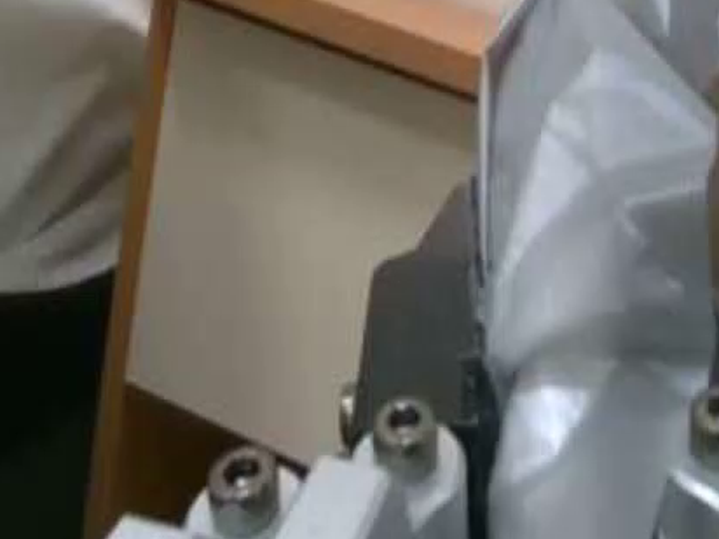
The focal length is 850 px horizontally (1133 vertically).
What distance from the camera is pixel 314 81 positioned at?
0.386 meters

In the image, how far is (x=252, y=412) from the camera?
0.431 metres

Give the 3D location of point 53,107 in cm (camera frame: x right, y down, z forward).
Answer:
(-15.3, -6.2, 44.7)

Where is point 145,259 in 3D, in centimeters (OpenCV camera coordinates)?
(-10.3, -0.5, 43.5)

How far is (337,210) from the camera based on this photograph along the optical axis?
39.3cm

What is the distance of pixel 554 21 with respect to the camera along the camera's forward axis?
126 millimetres

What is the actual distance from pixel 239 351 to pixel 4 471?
175 millimetres

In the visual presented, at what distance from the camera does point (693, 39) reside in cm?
12.0

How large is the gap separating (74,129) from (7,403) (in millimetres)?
123

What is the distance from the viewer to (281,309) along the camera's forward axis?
1.356 ft

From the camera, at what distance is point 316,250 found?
401 mm

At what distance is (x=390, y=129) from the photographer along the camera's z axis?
0.376 metres

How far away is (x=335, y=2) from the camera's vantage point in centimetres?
35.9

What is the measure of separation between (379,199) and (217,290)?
0.305ft

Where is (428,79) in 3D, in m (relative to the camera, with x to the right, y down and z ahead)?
(0.030, -0.061, 0.363)

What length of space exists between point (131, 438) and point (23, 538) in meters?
0.122
